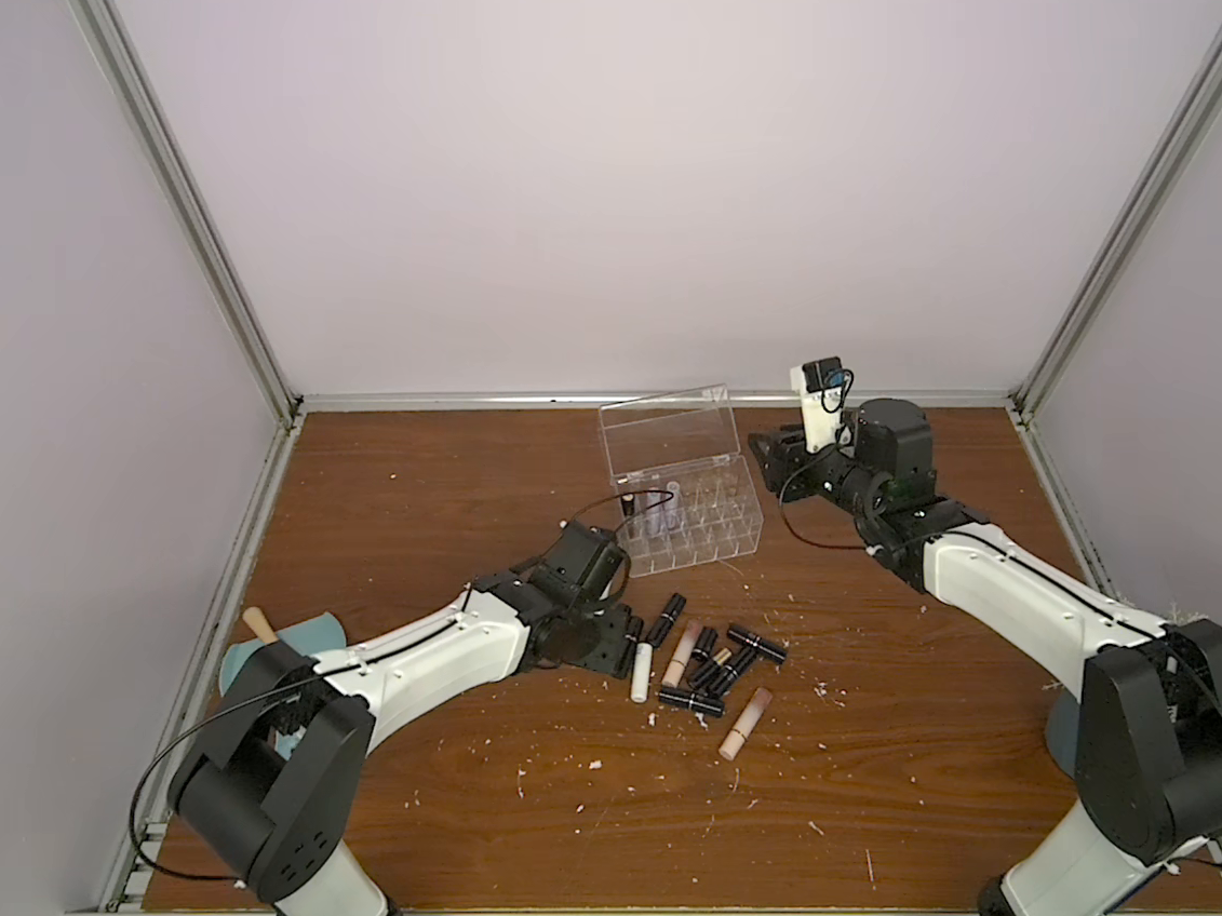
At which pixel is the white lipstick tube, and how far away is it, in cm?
(641, 674), 93.1 cm
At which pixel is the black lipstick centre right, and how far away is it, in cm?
(717, 687), 91.7 cm
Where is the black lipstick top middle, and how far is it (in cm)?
(675, 605), 98.7 cm
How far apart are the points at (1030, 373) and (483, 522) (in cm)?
87.4
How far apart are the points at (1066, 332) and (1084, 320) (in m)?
0.030
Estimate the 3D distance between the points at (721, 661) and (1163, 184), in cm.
78.7
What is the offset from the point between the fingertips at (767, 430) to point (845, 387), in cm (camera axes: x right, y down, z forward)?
5.1, -3.6, -12.9
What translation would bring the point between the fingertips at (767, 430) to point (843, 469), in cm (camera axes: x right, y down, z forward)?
4.8, 4.5, -13.0
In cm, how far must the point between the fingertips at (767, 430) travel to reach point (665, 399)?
18.1
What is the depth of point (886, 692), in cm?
93.0
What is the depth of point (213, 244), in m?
1.034
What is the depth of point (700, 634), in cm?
96.1
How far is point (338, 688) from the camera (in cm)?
48.5
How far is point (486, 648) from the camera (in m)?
0.592
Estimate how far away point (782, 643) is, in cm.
96.8
